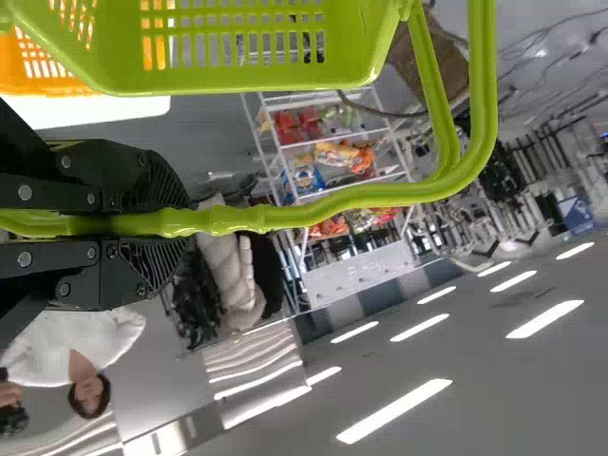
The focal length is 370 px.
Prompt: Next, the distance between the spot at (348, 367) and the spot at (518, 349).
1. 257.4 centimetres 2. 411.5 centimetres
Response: 1

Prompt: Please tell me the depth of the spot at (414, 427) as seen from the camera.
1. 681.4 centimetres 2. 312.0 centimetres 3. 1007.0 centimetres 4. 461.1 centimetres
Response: 2

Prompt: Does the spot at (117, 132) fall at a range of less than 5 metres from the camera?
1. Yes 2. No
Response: 1

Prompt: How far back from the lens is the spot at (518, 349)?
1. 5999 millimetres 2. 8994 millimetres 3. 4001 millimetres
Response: 3

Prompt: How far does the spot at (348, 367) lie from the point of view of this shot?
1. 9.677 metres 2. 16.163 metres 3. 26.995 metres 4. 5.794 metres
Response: 4

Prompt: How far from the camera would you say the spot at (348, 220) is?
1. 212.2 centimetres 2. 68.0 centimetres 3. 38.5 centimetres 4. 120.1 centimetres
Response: 1

